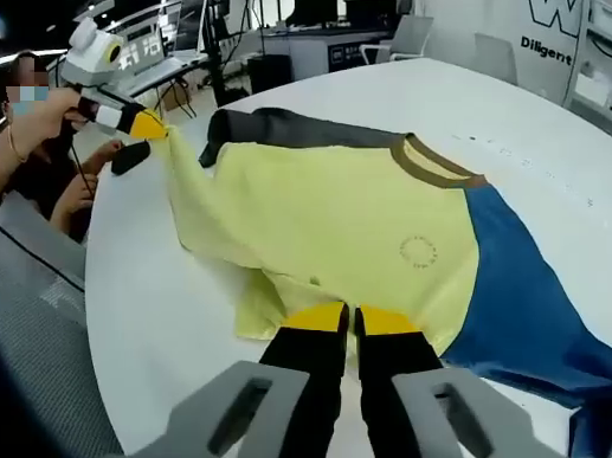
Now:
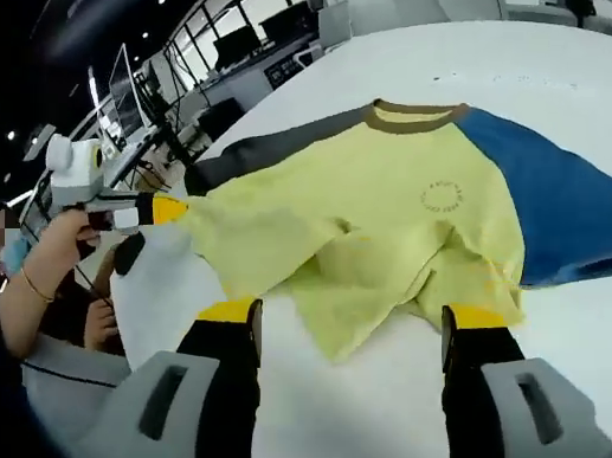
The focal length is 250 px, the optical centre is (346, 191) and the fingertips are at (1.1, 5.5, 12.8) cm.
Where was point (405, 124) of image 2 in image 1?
[423, 170]
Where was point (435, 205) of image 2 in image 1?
[408, 256]
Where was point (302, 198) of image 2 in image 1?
[300, 190]
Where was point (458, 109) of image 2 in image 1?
[476, 179]
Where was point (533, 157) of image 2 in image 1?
[514, 255]
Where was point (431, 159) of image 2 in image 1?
[428, 213]
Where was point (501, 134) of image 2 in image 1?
[499, 220]
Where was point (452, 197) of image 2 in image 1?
[427, 257]
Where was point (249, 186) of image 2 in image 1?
[260, 156]
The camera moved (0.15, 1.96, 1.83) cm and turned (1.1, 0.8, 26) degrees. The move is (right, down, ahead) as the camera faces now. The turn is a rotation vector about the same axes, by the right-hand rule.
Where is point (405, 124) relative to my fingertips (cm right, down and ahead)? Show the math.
Same point in image 1: (423, 170)
Lens distortion: too large to triangulate
Depth ≈ 27.9 cm
Right of the camera ≈ 6.8 cm
Down from the camera ≈ -7.7 cm
From the fingertips = (right, down, depth) - fingertips = (6.8, -7.7, 27.9) - (1.1, 5.5, 12.8) = (5.7, -13.2, 15.1) cm
If I closed now, would that point be between the fingertips? no
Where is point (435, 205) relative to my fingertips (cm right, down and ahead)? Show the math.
Same point in image 1: (408, 256)
Lens distortion: small
Without the rotation = (408, 256) rotated by (-1.1, -0.8, -26) degrees = (428, 228)
Parallax in y = 228 - 205 = 23 px
Pixels from centre = 228 - 191 = 37 px
Depth = (focal length · move down - pixels from centre · move ahead) / parallax = (250 · 1.96 - 37 · 1.83) / 23 = (490 - 67.71) / 23 = 422.29 / 23 = 18.4 cm
Right of the camera ≈ 6.7 cm
Down from the camera ≈ 1.1 cm
From the fingertips = (right, down, depth) - fingertips = (6.7, 1.1, 18.4) - (1.1, 5.5, 12.8) = (5.6, -4.4, 5.6) cm
If I closed now, would that point be between the fingertips? no
